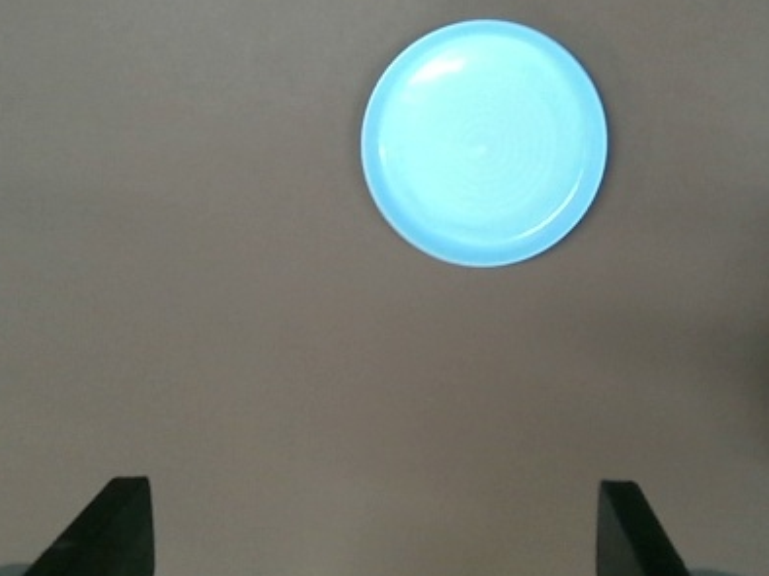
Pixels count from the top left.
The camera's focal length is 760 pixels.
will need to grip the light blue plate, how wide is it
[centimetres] about 18.6 centimetres
